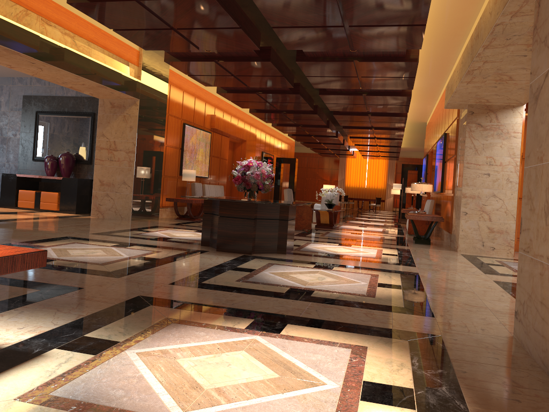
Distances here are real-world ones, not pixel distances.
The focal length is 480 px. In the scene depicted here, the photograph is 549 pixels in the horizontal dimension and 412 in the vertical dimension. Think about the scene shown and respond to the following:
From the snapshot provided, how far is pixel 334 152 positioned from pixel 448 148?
16.0 m

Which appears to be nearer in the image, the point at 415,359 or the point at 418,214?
the point at 415,359

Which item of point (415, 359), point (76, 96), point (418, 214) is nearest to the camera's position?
point (415, 359)

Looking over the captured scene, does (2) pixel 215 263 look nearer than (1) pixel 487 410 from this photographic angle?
No

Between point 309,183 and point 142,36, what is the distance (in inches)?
1064

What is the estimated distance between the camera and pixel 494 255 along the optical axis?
8601 mm

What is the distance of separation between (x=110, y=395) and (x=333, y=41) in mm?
6420

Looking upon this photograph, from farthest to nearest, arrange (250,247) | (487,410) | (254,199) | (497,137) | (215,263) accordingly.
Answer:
1. (497,137)
2. (254,199)
3. (250,247)
4. (215,263)
5. (487,410)

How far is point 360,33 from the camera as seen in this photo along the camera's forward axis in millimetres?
6947

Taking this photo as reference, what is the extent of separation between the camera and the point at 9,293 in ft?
11.8

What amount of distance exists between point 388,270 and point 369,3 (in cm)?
332

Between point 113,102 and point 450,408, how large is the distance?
404 inches

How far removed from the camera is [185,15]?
6.69 meters

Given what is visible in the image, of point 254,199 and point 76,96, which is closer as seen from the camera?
point 254,199

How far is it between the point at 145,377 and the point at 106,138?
373 inches

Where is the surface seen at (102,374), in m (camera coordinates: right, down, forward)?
(-0.80, 0.88, 2.22)

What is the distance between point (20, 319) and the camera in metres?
2.97

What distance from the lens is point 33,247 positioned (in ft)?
19.3

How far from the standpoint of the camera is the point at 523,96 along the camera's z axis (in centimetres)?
787

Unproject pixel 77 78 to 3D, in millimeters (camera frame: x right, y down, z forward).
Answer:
(-3660, -2022, 8825)

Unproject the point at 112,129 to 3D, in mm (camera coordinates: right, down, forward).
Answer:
(-3709, -1313, 10865)

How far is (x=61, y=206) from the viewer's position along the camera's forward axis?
451 inches

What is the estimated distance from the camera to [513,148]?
28.1ft
